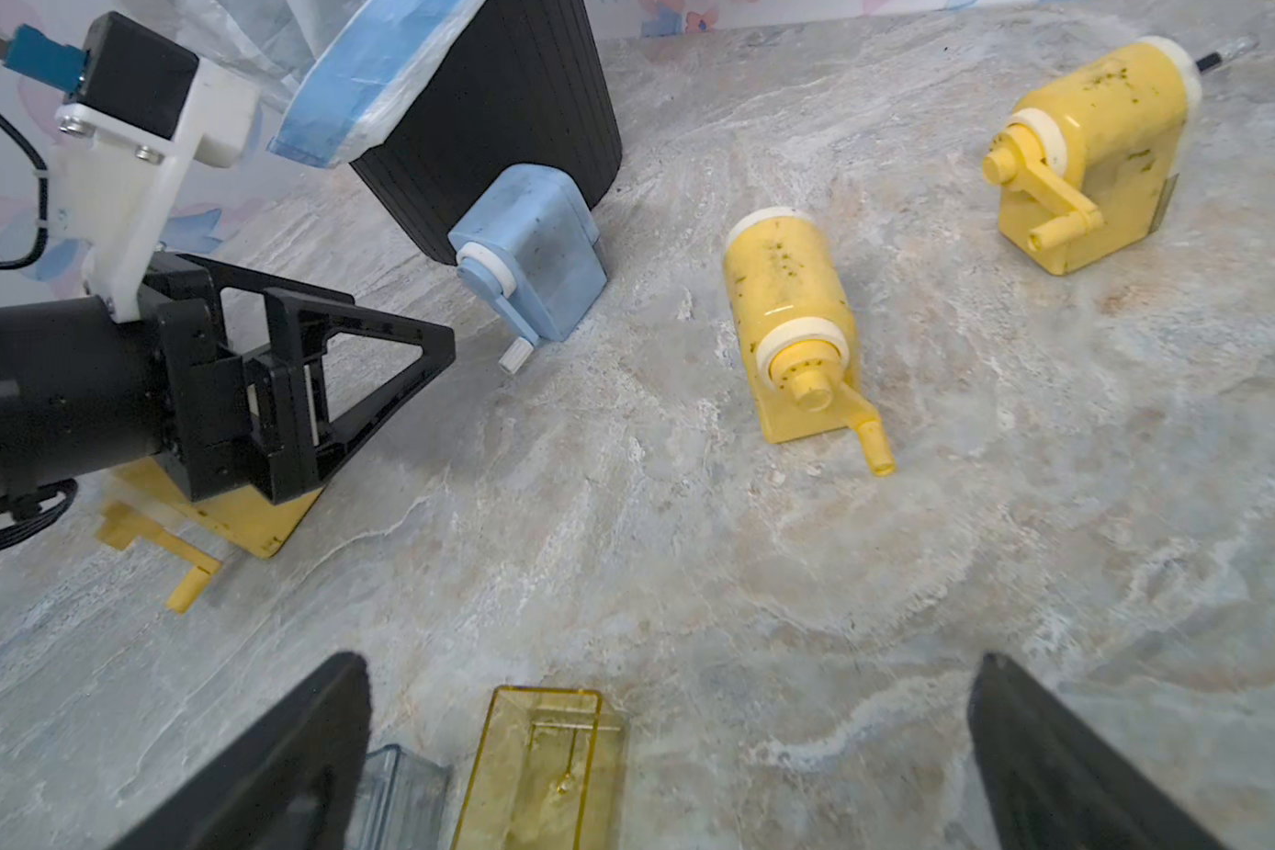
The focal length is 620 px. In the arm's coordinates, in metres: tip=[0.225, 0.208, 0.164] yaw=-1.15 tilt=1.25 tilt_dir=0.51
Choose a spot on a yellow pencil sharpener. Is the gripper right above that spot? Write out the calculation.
Yellow pencil sharpener: at (1082, 159)
Where the gripper would land: (812, 844)
Gap right in the picture: about 0.153 m
Gap up in the picture: about 0.204 m
Picture right, in the arm's axes = (cos(yaw), sin(yaw)) = (cos(-1.15), sin(-1.15)) = (0.408, -0.913)
Picture up, in the arm's axes = (-sin(yaw), cos(yaw)) = (0.913, 0.408)
Move = gap right * picture right + gap up * picture up = 0.153 * (0.408, -0.913) + 0.204 * (0.913, 0.408) = (0.249, -0.056) m
New position = tip + move = (0.225, 0.208) + (0.249, -0.056) = (0.474, 0.152) m
Distance to move = sqrt(0.249^2 + (-0.056)^2) = 0.255 m
Lined up (within 0.02 m)? 0.255 >= 0.02, so no
